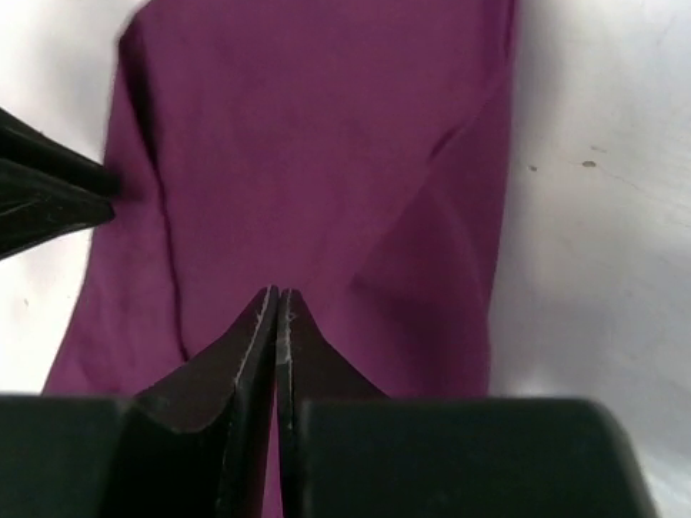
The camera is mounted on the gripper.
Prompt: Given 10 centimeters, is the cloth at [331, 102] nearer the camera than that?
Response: no

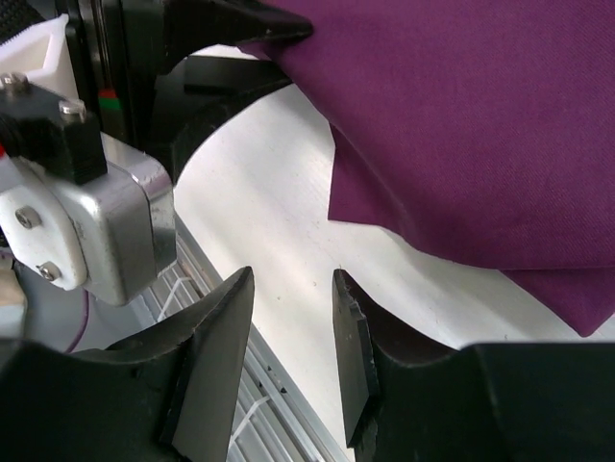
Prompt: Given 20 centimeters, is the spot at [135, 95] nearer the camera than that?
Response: yes

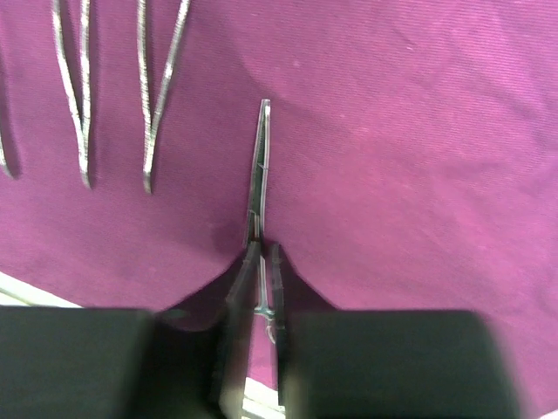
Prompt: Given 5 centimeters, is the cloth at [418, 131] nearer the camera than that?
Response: no

